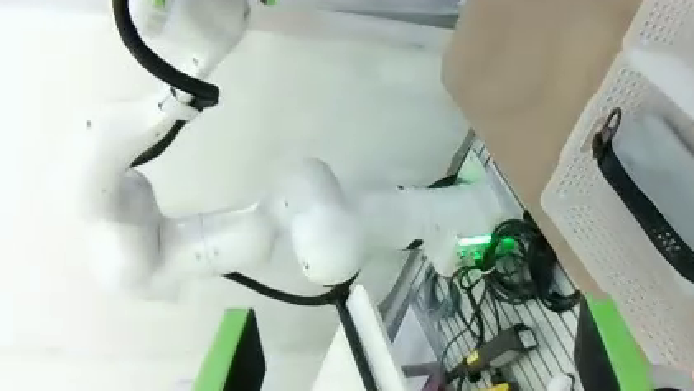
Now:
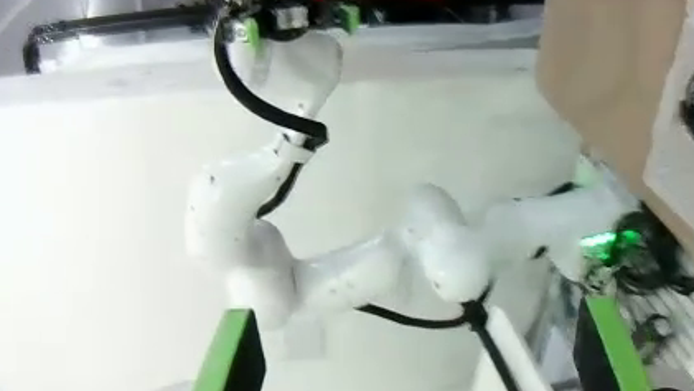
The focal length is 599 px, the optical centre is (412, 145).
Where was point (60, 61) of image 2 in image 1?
out of view
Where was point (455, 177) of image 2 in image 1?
[337, 143]
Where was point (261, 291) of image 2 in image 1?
[124, 248]
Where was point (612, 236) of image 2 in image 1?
[490, 240]
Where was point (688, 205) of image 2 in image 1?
[583, 237]
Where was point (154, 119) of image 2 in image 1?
[43, 37]
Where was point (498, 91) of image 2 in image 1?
[395, 65]
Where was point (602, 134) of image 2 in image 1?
[502, 141]
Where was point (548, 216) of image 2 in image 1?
[428, 209]
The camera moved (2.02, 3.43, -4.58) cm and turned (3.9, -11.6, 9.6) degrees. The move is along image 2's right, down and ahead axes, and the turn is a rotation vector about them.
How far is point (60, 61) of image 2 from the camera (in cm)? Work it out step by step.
Match in image 1: out of view, so can't triangulate
Depth by eye ≈ 204.3 cm
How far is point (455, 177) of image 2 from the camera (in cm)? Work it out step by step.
Match in image 1: (337, 143)
Lens distortion: small
Corrected for the turn = (337, 143) rotated by (-3.9, 11.6, -9.6) degrees = (462, 186)
Disparity in y = 186 − 177 = 9 px, too small to triangulate
Depth by eye ≈ 228.5 cm
